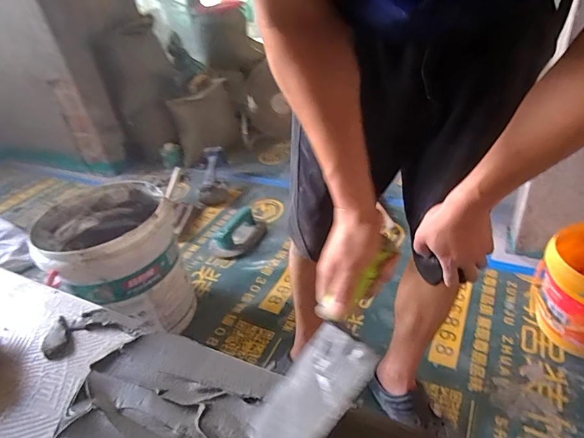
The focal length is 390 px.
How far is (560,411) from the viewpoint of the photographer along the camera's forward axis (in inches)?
30.20

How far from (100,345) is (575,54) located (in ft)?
2.420

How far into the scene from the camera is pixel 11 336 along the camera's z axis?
2.296ft

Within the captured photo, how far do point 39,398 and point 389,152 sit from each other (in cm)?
62.3

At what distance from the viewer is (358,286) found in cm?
43.1

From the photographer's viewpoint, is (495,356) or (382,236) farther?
(495,356)

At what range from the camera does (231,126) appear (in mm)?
2002

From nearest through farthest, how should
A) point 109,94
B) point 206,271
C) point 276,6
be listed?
point 276,6
point 206,271
point 109,94

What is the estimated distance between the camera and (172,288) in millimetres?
1041

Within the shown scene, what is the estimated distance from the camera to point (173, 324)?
1.080 meters

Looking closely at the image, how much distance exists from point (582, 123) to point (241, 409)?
508 mm

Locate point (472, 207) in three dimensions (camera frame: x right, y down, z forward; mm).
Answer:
(232, -15, 476)

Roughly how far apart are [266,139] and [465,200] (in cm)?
164.5

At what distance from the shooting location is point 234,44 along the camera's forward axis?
2228mm

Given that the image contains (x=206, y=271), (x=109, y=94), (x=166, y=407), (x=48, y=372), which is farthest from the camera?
(x=109, y=94)

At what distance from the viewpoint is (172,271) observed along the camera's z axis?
1.034 m

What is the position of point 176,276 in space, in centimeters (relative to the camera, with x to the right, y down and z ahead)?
(-30.5, 15.5, 106.1)

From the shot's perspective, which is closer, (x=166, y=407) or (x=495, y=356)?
(x=166, y=407)

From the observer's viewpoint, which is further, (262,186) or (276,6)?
(262,186)

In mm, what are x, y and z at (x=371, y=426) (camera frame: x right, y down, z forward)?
(98, 254, 466)

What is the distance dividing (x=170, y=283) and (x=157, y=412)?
0.534 metres

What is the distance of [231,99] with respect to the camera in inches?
79.57

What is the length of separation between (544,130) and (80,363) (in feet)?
2.314
